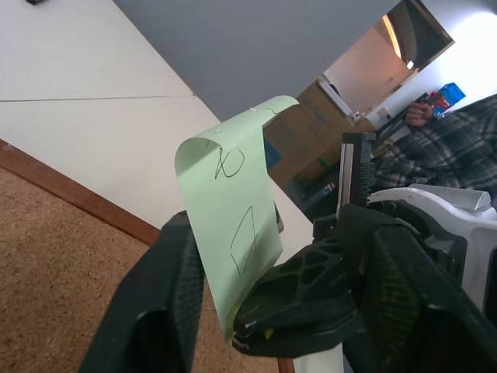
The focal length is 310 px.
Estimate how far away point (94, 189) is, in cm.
22.6
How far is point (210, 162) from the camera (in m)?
0.079
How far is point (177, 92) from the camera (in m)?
0.503
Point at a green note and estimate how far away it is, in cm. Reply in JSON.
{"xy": [232, 233], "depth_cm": 8.9}
